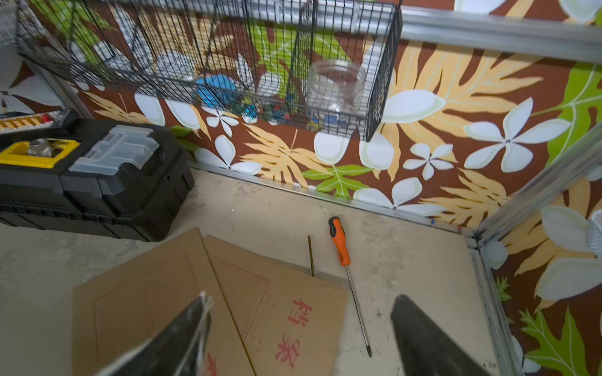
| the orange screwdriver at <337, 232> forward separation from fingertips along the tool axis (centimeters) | 33 |
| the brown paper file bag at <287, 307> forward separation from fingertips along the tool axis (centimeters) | 20 |
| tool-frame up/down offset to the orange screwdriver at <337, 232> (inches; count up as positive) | -8 |
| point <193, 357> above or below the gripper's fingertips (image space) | below |
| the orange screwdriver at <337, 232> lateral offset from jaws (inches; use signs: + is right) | +3 |
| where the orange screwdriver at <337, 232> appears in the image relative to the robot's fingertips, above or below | above |
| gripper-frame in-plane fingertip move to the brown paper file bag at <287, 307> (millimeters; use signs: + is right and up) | [-25, -276] |
